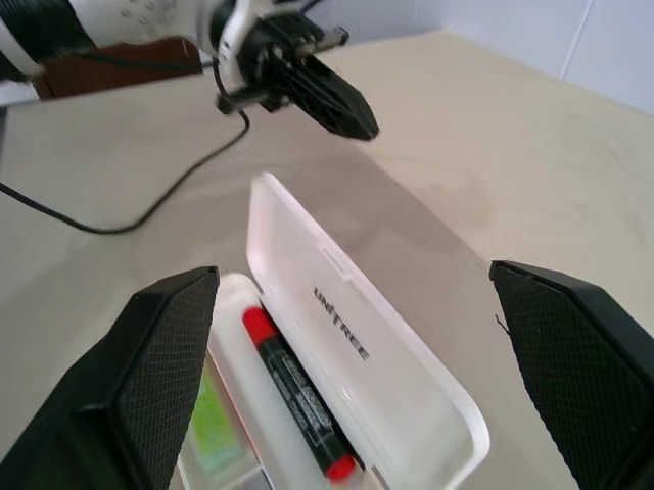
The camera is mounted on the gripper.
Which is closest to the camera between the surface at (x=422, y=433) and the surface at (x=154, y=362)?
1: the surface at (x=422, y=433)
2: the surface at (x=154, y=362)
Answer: 2
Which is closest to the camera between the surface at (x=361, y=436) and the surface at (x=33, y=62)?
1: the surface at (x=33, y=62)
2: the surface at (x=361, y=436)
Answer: 2
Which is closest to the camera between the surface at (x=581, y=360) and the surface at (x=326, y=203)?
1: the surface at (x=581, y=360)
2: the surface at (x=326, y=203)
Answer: 1
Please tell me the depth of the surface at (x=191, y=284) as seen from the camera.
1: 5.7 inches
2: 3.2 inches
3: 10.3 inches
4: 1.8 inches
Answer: 2
